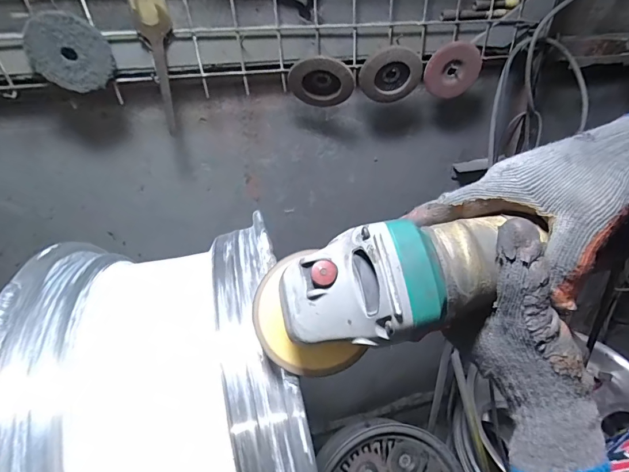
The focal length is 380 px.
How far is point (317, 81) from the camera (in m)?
0.565
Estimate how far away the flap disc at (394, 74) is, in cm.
59.5
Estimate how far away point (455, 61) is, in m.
0.621
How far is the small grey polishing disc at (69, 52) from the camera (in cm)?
46.7
